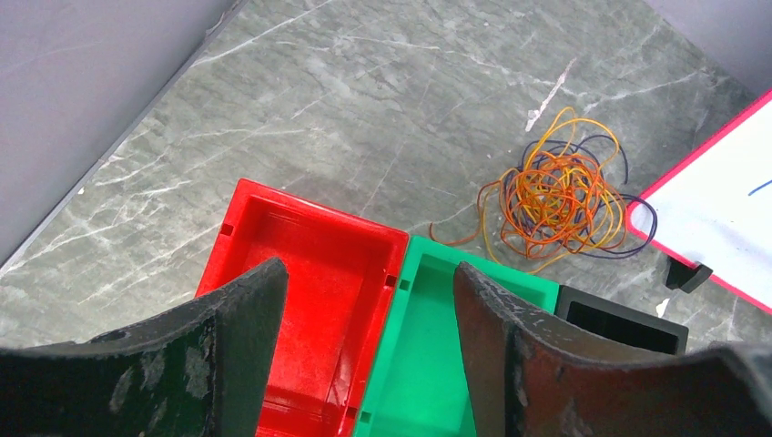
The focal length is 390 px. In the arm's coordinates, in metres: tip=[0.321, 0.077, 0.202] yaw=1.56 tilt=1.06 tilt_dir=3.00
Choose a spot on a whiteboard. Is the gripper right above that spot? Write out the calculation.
Whiteboard: at (708, 199)
Where the gripper would land: (328, 275)
Gap right in the image ~ 0.319 m
Gap up in the image ~ 0.067 m
Image right, in the arm's axes = (cos(yaw), sin(yaw)) = (cos(1.56), sin(1.56)) = (0.011, 1.000)
Image up, in the arm's axes = (-sin(yaw), cos(yaw)) = (-1.000, 0.011)
Move = gap right * image right + gap up * image up = 0.319 * (0.011, 1.000) + 0.067 * (-1.000, 0.011) = (-0.063, 0.320) m
Goal = tip + move = (0.321, 0.077) + (-0.063, 0.320) = (0.258, 0.397) m
Length of the move = sqrt((-0.063)**2 + 0.320**2) = 0.326 m
Lined up (within 0.02 m)? 0.326 >= 0.02, so no
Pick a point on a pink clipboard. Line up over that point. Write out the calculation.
Pink clipboard: at (727, 279)
Where the gripper would land: (328, 275)
Gap right in the image ~ 0.384 m
Gap up in the image ~ -0.001 m
Image right, in the arm's axes = (cos(yaw), sin(yaw)) = (cos(1.56), sin(1.56)) = (0.011, 1.000)
Image up, in the arm's axes = (-sin(yaw), cos(yaw)) = (-1.000, 0.011)
Move = gap right * image right + gap up * image up = 0.384 * (0.011, 1.000) + (-0.001) * (-1.000, 0.011) = (0.005, 0.384) m
Goal = tip + move = (0.321, 0.077) + (0.005, 0.384) = (0.326, 0.461) m
Length of the move = sqrt(0.005**2 + 0.384**2) = 0.384 m
Already lined up (within 0.02 m)? 0.384 >= 0.02, so no
